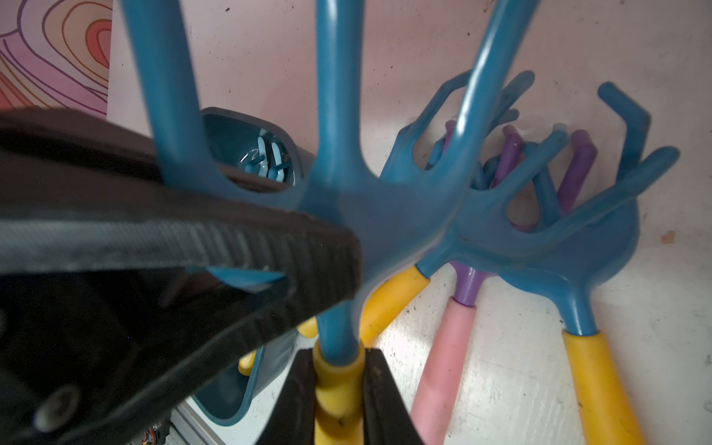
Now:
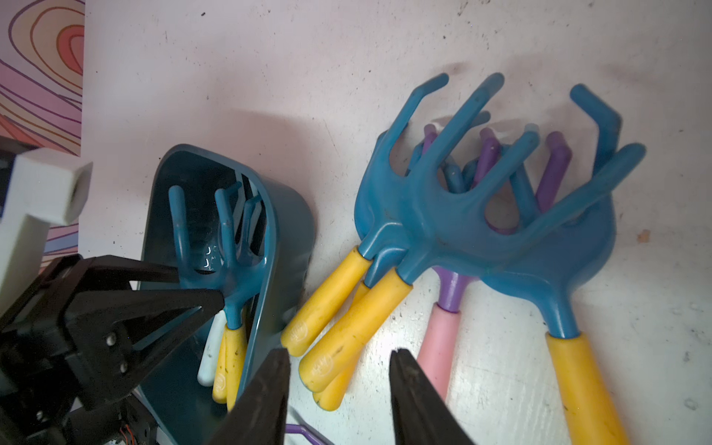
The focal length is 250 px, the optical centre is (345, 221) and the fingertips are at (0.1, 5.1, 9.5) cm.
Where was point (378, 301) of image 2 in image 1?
[394, 293]
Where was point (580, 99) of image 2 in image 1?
[608, 97]
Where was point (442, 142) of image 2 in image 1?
[467, 137]
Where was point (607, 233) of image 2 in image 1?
[630, 234]
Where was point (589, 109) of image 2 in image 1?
[618, 108]
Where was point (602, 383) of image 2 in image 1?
[619, 382]
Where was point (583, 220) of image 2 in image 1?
[606, 220]
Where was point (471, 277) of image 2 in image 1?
[488, 273]
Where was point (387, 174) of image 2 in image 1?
[409, 168]
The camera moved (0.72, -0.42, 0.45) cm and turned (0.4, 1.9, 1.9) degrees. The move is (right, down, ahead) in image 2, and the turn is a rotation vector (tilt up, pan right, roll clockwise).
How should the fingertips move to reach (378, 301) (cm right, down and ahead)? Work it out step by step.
Same point in image 1: (394, 293)
Lens distortion: small
Without the rotation = (394, 293) rotated by (-0.4, -1.9, -1.9) degrees = (388, 293)
Disparity in x = 388 - 378 = 10 px
Pixels from centre = 388 - 345 = 43 px
Depth = (focal length * move right - pixels from centre * move ahead) / disparity = (250 * 0.72 - 43 * 0.45) / 10 = (180 - 19.35) / 10 = 160.65 / 10 = 16.1 cm
Right of the camera ≈ 2.1 cm
Down from the camera ≈ 4.8 cm
From the fingertips = (right, down, depth) - fingertips = (2.1, 4.8, 16.1) - (0.1, 5.1, 9.5) = (2.0, -0.3, 6.6) cm
If I closed now, would that point be between the fingertips? no
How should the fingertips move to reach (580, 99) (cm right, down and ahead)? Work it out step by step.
Same point in image 1: (608, 97)
Lens distortion: small
Without the rotation = (608, 97) rotated by (-0.4, -1.9, -1.9) degrees = (586, 95)
Disparity in x = 586 - 580 = 6 px, too small to triangulate
Depth ≈ 13.4 cm
Right of the camera ≈ 12.7 cm
Down from the camera ≈ -6.2 cm
From the fingertips = (right, down, depth) - fingertips = (12.7, -6.2, 13.4) - (0.1, 5.1, 9.5) = (12.6, -11.3, 3.9) cm
If I closed now, would that point be between the fingertips? no
